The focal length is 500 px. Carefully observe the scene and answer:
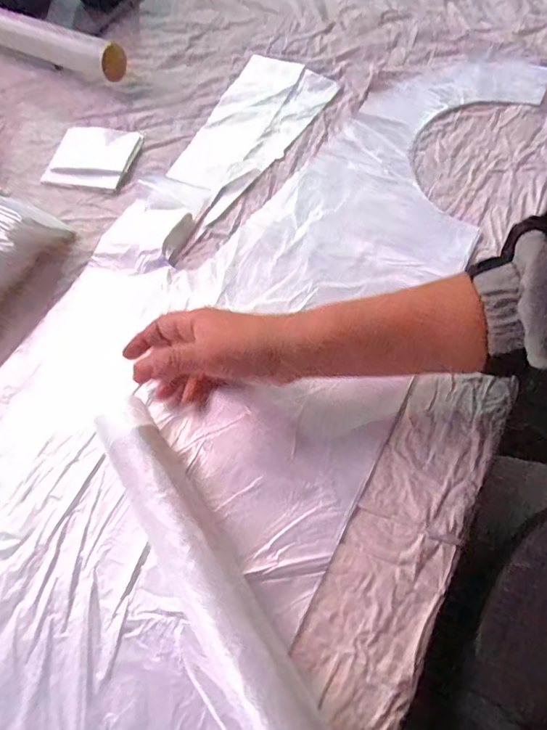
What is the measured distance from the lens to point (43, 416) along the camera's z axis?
0.399 m

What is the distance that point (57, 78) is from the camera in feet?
2.023

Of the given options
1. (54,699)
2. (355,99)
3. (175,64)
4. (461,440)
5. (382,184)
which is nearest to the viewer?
(54,699)

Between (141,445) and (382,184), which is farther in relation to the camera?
(382,184)

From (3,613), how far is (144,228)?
0.329 m

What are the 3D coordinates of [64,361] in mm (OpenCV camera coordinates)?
(-177, -3, 425)

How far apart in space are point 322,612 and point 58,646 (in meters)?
0.172

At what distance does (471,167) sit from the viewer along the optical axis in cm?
49.3

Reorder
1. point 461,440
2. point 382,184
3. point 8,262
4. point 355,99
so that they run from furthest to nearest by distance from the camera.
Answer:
point 355,99 → point 382,184 → point 8,262 → point 461,440

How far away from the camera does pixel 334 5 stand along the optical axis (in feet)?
2.079

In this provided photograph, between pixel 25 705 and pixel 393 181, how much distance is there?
51.0cm

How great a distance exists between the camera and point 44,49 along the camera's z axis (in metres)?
0.590

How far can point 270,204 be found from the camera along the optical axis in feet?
1.589

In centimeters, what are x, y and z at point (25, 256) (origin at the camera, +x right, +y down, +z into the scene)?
(-21.6, -9.4, 43.5)

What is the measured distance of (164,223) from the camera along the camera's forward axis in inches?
18.44

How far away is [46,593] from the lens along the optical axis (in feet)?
1.110

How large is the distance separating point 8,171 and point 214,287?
0.284 metres

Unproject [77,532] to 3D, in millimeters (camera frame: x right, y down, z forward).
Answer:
(-139, 119, 356)

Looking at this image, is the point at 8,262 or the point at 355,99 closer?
the point at 8,262

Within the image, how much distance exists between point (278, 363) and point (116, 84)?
44.4cm

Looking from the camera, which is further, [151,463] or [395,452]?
[395,452]

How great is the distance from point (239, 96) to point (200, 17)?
182 millimetres

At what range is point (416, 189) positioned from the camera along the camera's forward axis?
48.3 centimetres
